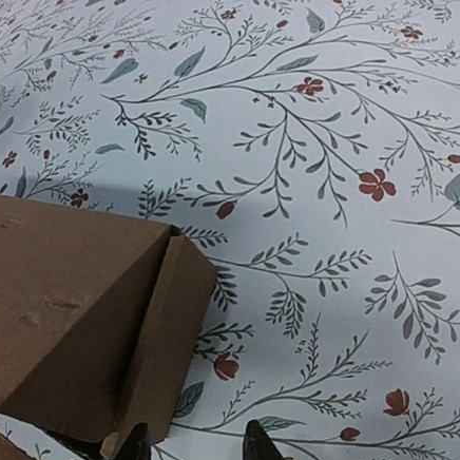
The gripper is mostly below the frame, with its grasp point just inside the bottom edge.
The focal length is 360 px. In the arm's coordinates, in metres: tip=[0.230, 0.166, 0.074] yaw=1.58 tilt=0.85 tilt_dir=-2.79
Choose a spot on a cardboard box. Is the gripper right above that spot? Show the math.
Cardboard box: pixel (53, 317)
Going straight down, the gripper lands at: (247, 413)
Error right in the image ~ -0.039 m
Error up in the image ~ 0.035 m
Image right, in the arm's axes = (cos(yaw), sin(yaw)) = (cos(1.58), sin(1.58)) = (-0.009, 1.000)
Image up, in the arm's axes = (-sin(yaw), cos(yaw)) = (-1.000, -0.009)
Move = error right * image right + error up * image up = -0.039 * (-0.009, 1.000) + 0.035 * (-1.000, -0.009) = (-0.035, -0.039) m
Target = tip + move = (0.230, 0.166) + (-0.035, -0.039) = (0.195, 0.127) m
Length of the move = sqrt((-0.035)**2 + (-0.039)**2) = 0.052 m
Lined up (within 0.02 m)? 0.052 >= 0.02, so no
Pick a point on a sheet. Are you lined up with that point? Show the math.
Sheet: pixel (333, 145)
Going straight down, the gripper lands at: (247, 413)
Error right in the image ~ 0.057 m
Error up in the image ~ 0.130 m
Image right, in the arm's axes = (cos(yaw), sin(yaw)) = (cos(1.58), sin(1.58)) = (-0.009, 1.000)
Image up, in the arm's axes = (-sin(yaw), cos(yaw)) = (-1.000, -0.009)
Move = error right * image right + error up * image up = 0.057 * (-0.009, 1.000) + 0.130 * (-1.000, -0.009) = (-0.131, 0.056) m
Target = tip + move = (0.230, 0.166) + (-0.131, 0.056) = (0.099, 0.222) m
Length of the move = sqrt((-0.131)**2 + 0.056**2) = 0.142 m
Lined up (within 0.02 m)? 0.142 >= 0.02, so no
